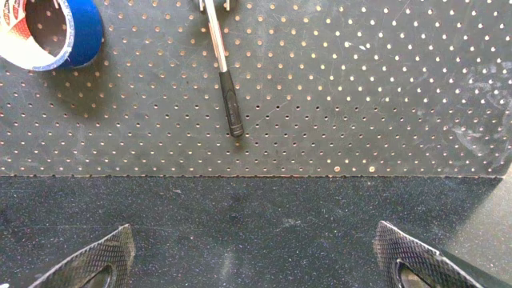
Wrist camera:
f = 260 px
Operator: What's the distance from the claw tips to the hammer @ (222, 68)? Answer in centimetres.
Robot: 23.9
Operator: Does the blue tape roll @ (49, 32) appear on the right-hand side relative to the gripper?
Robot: no
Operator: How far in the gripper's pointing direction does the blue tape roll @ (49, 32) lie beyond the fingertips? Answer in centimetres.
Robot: 24.3
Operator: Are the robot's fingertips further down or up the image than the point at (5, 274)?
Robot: up
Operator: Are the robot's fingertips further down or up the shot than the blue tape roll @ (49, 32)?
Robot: down
